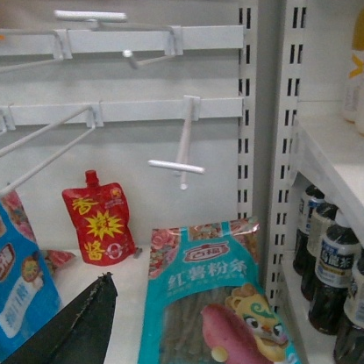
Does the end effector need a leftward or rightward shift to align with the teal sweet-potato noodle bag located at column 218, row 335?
For the teal sweet-potato noodle bag located at column 218, row 335, it's left.
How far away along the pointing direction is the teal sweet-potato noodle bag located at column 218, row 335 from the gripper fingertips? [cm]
Looks like 22.1 cm.
